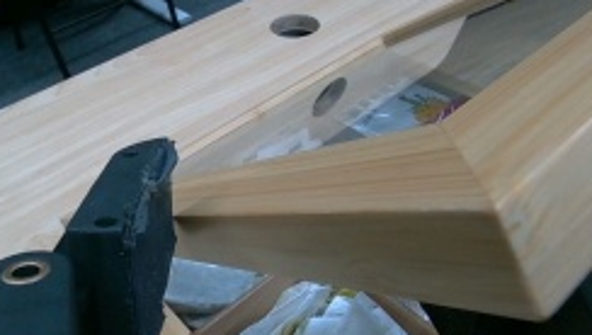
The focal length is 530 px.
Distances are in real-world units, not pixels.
Distance between the point at (13, 25) and the point at (151, 78) please
Tell me briefly.
Roughly 182.3 centimetres.
Give me the range from the camera to the point at (13, 25). Tell me briefly.
Somewhere near 194.8 centimetres.
Determine whether the point at (163, 256) or the point at (20, 134) is closer to the camera. Answer in a sentence.
That would be the point at (163, 256).
Tell which is farther away: the point at (469, 275) or the point at (248, 20). Answer in a sentence.
The point at (248, 20), it's more distant.
